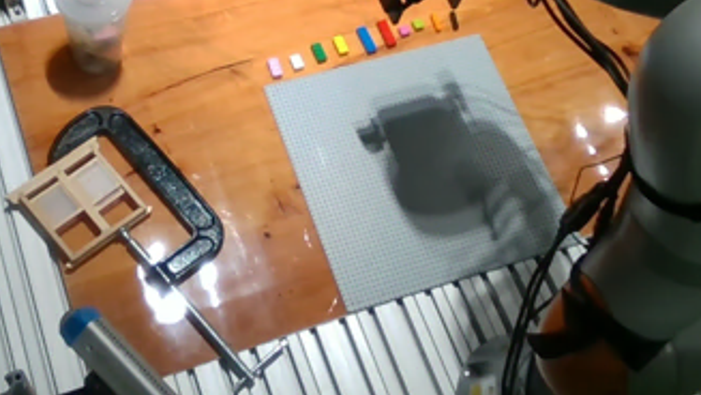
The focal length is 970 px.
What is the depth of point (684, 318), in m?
0.88
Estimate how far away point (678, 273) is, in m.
0.85
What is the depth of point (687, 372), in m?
0.95
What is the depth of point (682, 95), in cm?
71.2
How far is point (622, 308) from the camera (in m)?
0.90
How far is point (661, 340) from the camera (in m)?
0.90
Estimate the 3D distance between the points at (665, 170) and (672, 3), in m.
0.16
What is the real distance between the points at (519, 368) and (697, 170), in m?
0.36
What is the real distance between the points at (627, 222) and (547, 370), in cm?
18.4
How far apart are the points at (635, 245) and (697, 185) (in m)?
0.13
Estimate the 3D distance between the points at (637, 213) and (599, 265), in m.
0.08
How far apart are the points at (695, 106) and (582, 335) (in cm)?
31.5
